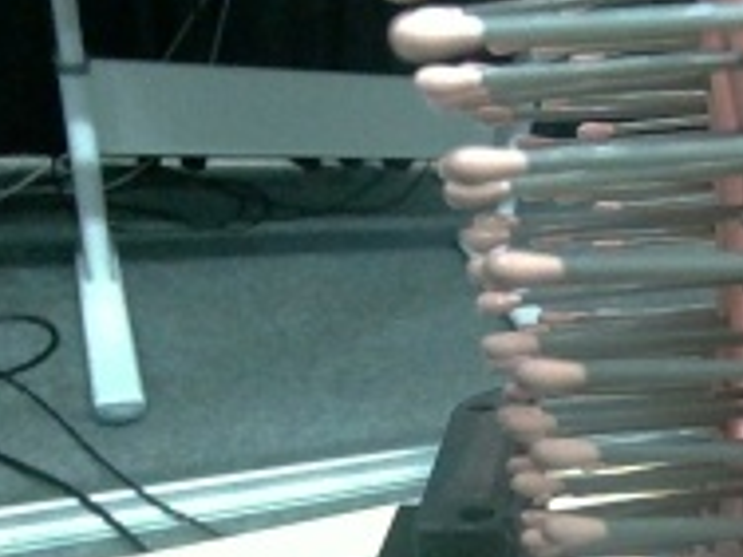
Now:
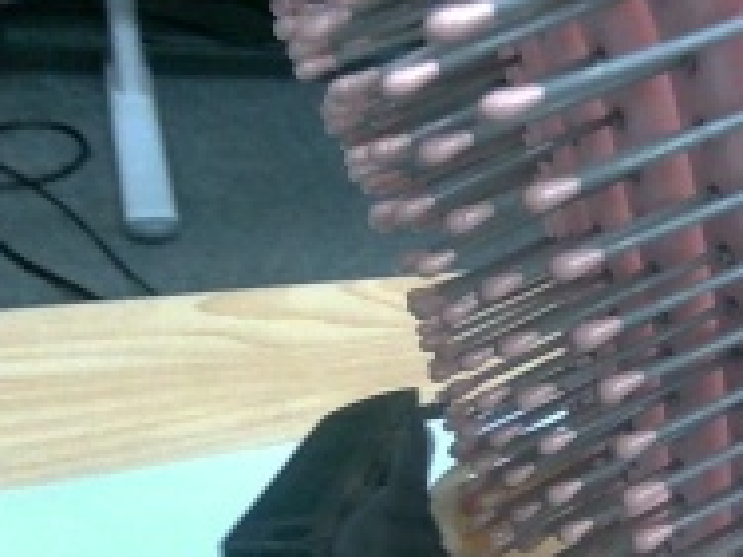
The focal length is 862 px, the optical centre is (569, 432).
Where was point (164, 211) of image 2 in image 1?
[132, 394]
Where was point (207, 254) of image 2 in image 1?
[173, 433]
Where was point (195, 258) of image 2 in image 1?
[162, 438]
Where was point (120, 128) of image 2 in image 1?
[90, 316]
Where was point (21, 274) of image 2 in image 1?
out of view
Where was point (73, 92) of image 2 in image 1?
[44, 284]
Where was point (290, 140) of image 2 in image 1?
[253, 314]
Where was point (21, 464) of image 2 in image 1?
out of view
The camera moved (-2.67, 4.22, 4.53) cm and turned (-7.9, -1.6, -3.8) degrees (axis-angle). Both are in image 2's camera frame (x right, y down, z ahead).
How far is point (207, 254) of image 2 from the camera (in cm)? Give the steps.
In image 1: (173, 433)
Lens distortion: small
With the camera's turn undone = (173, 433) rotated by (7.9, 1.6, 3.8) degrees = (202, 289)
Shift in y = 289 − 254 = 35 px
Pixels from centre = 289 − 432 = -143 px
Depth = (focal length × move down − pixels from centre × move ahead) ÷ shift = (862 × 4.22 − (-143) × 4.53) ÷ 35 = (3637.64 − (-647.79)) ÷ 35 = 4285.43 ÷ 35 = 122.4 cm
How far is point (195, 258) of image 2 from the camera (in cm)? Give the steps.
In image 1: (162, 438)
Lens distortion: small
With the camera's turn undone = (162, 438) rotated by (7.9, 1.6, 3.8) degrees = (191, 293)
Shift in y = 293 − 258 = 35 px
Pixels from centre = 293 − 432 = -139 px
Depth = (focal length × move down − pixels from centre × move ahead) ÷ shift = (862 × 4.22 − (-139) × 4.53) ÷ 35 = (3637.64 − (-629.67)) ÷ 35 = 4267.31 ÷ 35 = 121.9 cm
